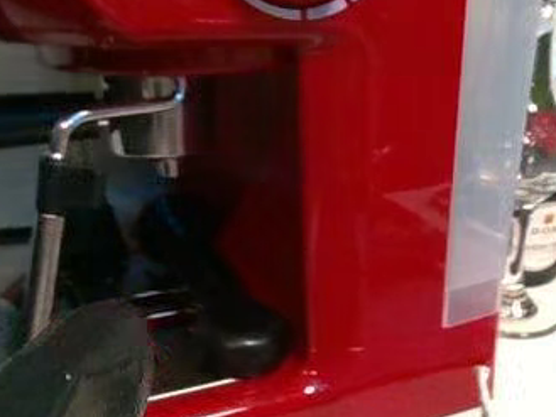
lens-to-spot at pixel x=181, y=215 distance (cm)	40
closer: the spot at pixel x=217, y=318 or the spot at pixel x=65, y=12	spot at pixel x=65, y=12
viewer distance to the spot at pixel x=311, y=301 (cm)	29
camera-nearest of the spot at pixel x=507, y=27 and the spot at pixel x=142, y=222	spot at pixel x=507, y=27
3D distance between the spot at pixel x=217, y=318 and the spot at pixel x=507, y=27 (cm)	18
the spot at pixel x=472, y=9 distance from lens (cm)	27
